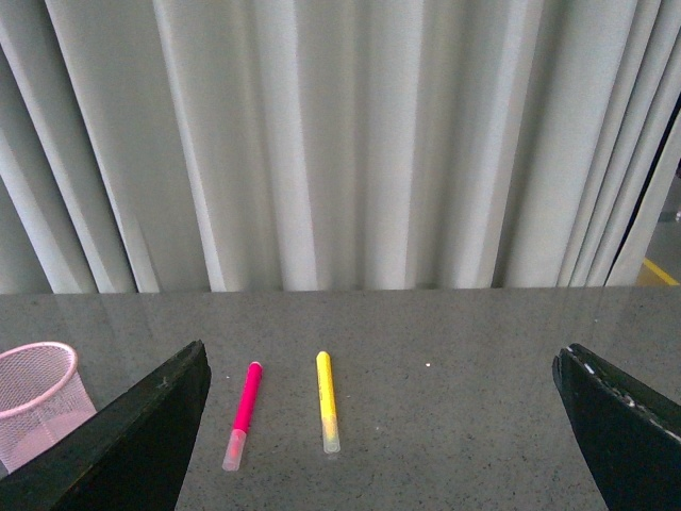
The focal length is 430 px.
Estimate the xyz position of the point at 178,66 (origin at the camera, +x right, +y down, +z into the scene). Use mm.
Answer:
(-189, -225, 488)

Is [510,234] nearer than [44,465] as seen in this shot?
No

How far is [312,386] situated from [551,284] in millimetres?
416

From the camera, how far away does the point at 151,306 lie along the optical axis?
0.636 meters

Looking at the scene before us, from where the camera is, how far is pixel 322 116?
0.554 m

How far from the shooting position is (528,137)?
57.9 cm

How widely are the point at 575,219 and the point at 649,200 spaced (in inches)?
3.88

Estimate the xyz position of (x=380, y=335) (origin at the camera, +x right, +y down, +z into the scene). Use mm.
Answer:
(52, 100, 562)

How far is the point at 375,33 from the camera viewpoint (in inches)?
20.28

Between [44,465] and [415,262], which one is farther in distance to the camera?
[415,262]

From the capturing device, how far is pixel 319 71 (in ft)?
1.715

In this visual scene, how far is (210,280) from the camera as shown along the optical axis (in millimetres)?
669

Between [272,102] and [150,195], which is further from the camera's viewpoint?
[150,195]

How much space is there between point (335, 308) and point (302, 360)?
122 millimetres

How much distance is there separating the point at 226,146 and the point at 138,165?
126mm

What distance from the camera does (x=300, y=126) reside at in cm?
53.0

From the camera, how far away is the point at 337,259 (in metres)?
0.684
